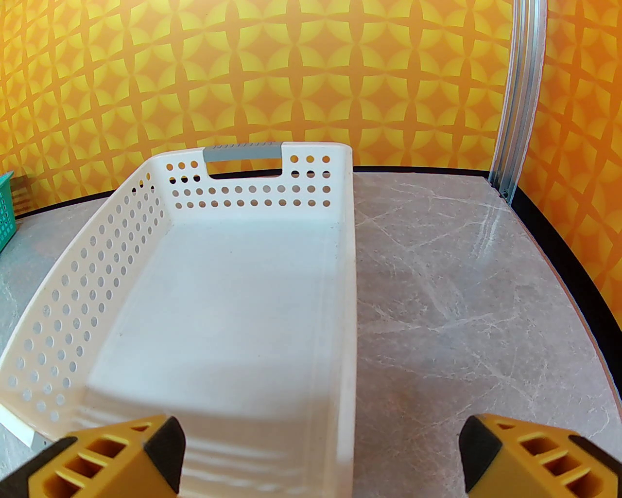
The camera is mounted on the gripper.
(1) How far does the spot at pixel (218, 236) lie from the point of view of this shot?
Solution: roughly 31.6 centimeters
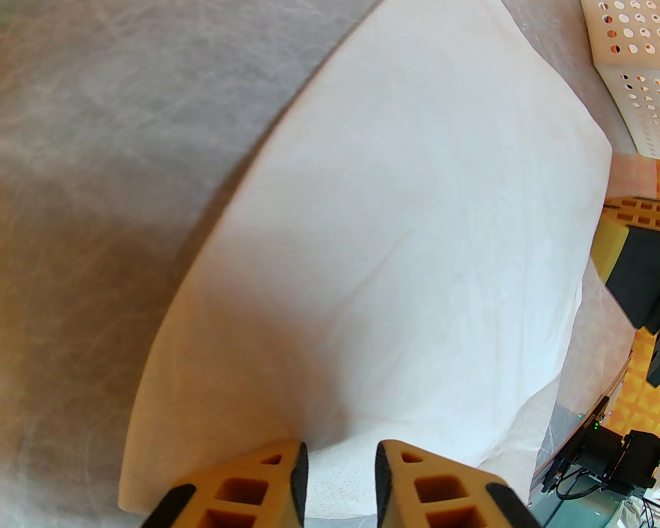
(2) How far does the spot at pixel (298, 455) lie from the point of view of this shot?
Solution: roughly 7.9 centimeters
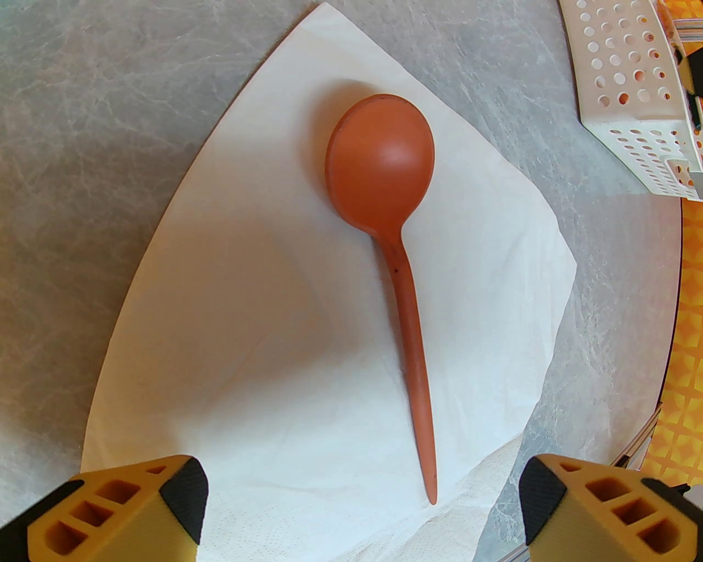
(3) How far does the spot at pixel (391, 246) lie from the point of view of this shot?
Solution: roughly 12.1 centimeters
